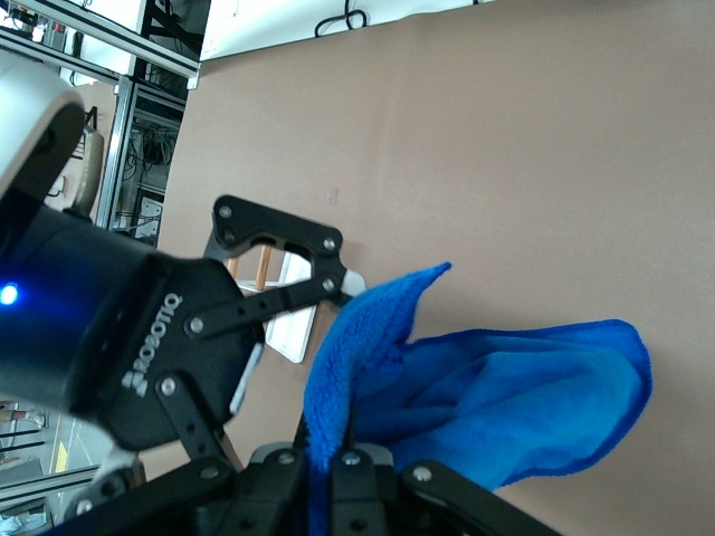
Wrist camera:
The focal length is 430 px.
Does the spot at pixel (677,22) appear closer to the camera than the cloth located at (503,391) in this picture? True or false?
false
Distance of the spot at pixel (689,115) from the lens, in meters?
0.399 meters or so.
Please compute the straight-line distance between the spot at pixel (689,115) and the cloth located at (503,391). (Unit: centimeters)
Estimated: 38.0 centimeters.
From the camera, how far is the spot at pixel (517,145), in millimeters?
Roughly 514 millimeters from the viewpoint.
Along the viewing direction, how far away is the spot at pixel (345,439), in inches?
5.2 inches, roughly.
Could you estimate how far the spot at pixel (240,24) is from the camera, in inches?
It's about 39.7 inches away.
